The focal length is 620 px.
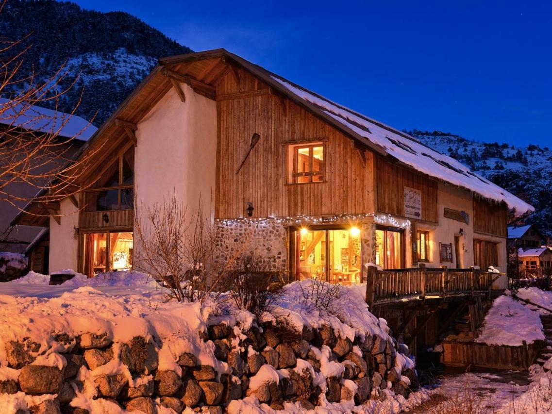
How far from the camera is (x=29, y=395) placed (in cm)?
743

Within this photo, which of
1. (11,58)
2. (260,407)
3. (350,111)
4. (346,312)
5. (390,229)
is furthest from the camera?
(350,111)

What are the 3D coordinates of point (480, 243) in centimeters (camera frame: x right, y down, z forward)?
(917, 163, 2777)

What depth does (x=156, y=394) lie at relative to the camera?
8.82 m

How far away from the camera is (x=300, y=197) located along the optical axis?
19465 millimetres

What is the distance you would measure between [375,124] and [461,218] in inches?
231

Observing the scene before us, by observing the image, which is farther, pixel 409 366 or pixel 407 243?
pixel 407 243

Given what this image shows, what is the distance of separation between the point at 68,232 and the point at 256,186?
7.78 metres

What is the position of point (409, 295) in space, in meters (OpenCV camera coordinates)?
(3.69, 2.44, 17.09)

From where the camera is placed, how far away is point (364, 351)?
13.7m

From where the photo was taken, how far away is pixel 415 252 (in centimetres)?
2074

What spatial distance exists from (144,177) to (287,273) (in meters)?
5.99

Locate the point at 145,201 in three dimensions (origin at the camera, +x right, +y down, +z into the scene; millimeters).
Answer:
(-4357, -196, 20807)

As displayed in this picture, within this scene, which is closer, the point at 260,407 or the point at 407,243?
the point at 260,407

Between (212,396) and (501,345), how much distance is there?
15.7 meters

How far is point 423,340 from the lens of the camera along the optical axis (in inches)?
915

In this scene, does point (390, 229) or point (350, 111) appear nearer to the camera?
point (390, 229)

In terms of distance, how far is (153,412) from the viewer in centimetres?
853

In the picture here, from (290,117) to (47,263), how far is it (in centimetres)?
1294

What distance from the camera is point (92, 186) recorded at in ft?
72.8

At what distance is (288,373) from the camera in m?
11.1

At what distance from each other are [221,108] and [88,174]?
5.66 m

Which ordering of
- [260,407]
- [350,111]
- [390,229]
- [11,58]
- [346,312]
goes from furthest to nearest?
1. [350,111]
2. [390,229]
3. [346,312]
4. [260,407]
5. [11,58]
